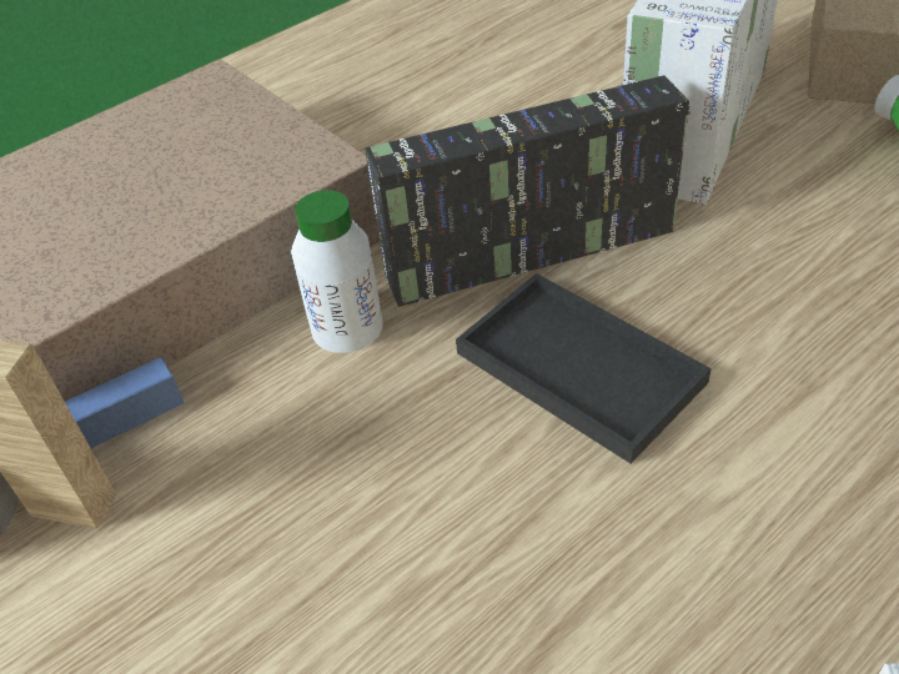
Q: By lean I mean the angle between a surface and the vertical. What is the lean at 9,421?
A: 0 deg.
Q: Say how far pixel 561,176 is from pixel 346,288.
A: 147 millimeters.
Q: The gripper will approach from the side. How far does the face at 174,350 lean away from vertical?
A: 0 deg.
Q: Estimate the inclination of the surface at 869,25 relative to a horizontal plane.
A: 2 deg.
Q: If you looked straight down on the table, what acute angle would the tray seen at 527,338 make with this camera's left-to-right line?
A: 43 deg.
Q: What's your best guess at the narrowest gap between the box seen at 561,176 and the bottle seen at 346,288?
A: 12 millimeters.
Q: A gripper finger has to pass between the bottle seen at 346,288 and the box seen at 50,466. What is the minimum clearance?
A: 146 millimeters.
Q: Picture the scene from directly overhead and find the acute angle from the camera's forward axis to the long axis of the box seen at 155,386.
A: 62 deg.
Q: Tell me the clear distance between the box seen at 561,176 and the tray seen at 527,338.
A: 15 millimeters.
